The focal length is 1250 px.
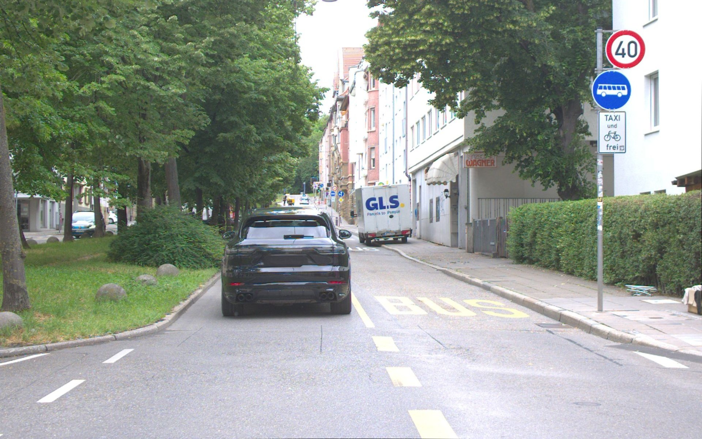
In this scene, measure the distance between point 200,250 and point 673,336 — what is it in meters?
16.1

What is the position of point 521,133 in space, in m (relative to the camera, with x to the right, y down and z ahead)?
(5.51, -2.58, 39.94)

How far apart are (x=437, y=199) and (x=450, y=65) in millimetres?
22784

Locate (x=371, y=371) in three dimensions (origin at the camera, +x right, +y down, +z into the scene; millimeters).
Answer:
(224, 1550, 12477)

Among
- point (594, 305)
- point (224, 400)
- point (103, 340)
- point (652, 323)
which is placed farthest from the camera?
point (594, 305)

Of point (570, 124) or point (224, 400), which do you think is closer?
point (224, 400)

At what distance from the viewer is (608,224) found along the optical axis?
26.0 metres

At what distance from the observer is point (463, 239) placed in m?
51.5

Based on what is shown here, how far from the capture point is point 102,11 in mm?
14444

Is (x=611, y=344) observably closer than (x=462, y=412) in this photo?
No

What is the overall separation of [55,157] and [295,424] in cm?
1788

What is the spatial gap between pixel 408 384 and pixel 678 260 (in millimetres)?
11325

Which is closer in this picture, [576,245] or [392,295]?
[392,295]

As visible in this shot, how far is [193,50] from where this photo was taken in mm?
28096

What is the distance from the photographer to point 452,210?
54997 millimetres

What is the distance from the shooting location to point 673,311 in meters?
19.2

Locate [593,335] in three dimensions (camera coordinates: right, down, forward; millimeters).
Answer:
(3385, 1655, 17305)

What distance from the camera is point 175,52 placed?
2802cm

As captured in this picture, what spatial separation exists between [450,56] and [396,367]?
1035 inches

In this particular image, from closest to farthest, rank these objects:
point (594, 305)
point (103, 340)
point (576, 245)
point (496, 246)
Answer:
point (103, 340) < point (594, 305) < point (576, 245) < point (496, 246)

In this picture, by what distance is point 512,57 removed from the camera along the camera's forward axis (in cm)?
4366

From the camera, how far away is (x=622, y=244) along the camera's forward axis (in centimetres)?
2488

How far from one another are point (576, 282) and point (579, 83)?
12.8 metres
